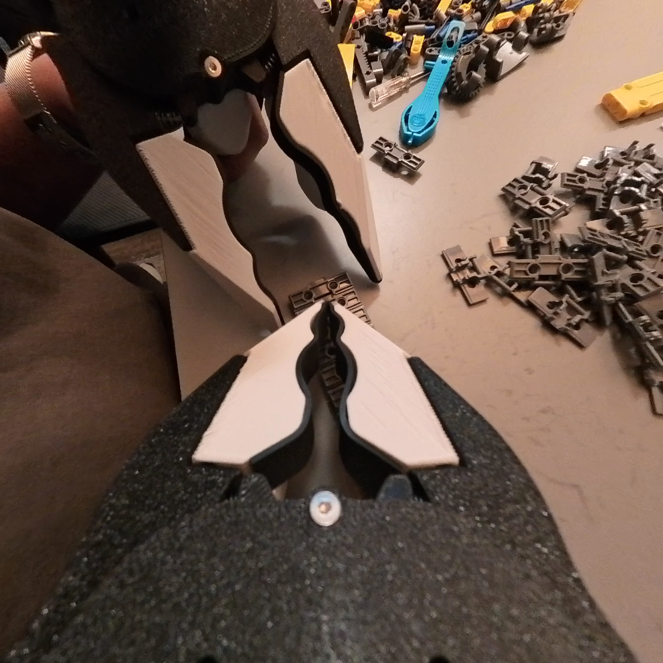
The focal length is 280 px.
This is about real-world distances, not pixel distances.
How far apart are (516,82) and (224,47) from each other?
0.23m

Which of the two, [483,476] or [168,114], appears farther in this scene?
[168,114]

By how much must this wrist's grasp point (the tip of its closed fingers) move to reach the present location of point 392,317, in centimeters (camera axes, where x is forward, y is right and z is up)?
(1.1, 3.6, -0.6)

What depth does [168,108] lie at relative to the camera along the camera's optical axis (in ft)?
0.35

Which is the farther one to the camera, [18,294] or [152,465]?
[18,294]

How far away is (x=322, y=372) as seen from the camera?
6.12 inches

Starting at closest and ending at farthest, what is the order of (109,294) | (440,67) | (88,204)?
1. (109,294)
2. (440,67)
3. (88,204)

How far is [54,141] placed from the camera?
17.6cm

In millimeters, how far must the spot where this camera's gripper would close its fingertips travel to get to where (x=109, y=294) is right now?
142

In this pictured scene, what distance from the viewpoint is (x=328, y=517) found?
0.05 m

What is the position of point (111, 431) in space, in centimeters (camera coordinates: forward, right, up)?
(13.1, -10.4, -4.7)

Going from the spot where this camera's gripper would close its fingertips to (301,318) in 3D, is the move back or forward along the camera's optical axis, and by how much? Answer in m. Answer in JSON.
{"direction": "back", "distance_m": 0.035}

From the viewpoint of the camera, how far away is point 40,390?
123 mm

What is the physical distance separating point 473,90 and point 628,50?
127 millimetres

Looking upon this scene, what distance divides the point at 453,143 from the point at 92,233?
33.9cm

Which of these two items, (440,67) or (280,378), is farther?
(440,67)

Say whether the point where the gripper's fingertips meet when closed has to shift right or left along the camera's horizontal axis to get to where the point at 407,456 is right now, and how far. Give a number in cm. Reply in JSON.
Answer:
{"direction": "right", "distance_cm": 1.8}

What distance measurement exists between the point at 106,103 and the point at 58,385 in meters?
0.12

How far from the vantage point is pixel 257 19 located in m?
0.10

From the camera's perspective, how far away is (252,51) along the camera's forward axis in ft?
0.34

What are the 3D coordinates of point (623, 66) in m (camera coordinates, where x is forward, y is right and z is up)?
(0.207, 0.217, 0.197)

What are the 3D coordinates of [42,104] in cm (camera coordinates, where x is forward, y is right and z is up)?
(16.0, -16.6, 13.0)

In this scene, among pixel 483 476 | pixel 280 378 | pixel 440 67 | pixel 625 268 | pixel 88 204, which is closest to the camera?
pixel 483 476

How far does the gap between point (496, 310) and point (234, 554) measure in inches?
6.54

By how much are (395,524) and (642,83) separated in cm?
31.9

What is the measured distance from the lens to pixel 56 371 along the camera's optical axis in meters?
0.13

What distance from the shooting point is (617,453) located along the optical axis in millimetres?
134
